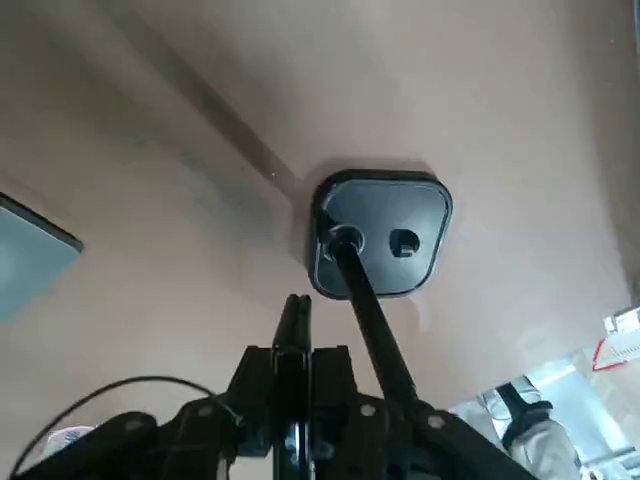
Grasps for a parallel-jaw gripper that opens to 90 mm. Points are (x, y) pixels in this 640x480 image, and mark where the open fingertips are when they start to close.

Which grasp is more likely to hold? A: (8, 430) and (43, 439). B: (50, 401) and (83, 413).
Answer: B

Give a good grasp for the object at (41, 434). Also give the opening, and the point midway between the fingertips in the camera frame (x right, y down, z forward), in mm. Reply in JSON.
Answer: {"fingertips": [[50, 405], [77, 414]], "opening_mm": 32, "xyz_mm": [-302, 193, 446]}

